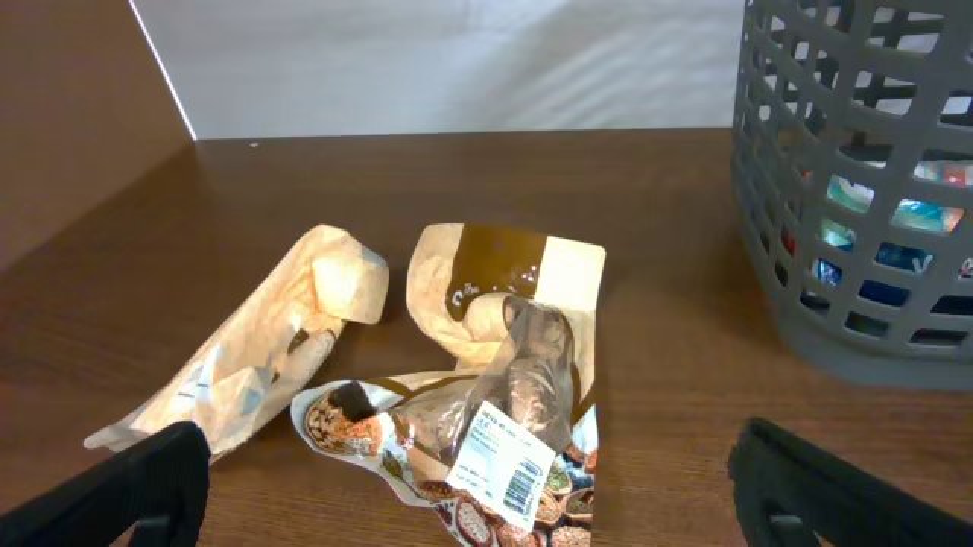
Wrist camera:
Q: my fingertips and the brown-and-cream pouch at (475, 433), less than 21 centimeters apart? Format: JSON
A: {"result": true}
